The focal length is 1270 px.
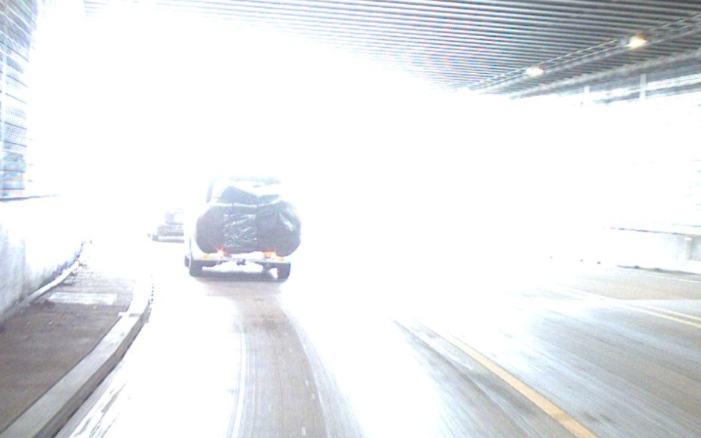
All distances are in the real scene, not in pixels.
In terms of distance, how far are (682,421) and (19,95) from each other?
9211mm

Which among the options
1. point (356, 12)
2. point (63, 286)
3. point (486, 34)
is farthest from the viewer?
point (486, 34)

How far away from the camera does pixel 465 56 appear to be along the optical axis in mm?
34937

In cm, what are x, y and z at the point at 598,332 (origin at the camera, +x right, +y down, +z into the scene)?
(278, 122, 1415)

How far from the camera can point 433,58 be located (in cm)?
3561

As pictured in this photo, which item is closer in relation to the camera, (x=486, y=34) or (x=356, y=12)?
(x=356, y=12)

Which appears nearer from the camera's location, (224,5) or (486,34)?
(224,5)

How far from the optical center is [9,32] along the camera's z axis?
1408cm

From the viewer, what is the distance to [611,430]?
8246mm

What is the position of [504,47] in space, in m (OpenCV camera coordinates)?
(3.95, -4.19, 32.30)

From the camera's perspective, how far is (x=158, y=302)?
17699mm

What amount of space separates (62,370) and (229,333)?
150 inches

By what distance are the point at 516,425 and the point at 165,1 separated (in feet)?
66.5

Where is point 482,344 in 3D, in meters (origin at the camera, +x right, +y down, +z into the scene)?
(1.35, 1.22, 12.93)

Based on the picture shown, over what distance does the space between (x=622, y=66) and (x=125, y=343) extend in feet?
83.0

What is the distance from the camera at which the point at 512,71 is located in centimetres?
3802

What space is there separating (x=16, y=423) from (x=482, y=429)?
9.68 ft

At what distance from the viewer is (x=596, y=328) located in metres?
14.6

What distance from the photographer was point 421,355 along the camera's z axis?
39.6 ft

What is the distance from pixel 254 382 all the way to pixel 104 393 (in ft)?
4.11

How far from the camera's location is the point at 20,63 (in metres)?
14.8

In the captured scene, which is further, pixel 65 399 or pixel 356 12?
pixel 356 12

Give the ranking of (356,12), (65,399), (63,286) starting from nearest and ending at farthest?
(65,399)
(63,286)
(356,12)
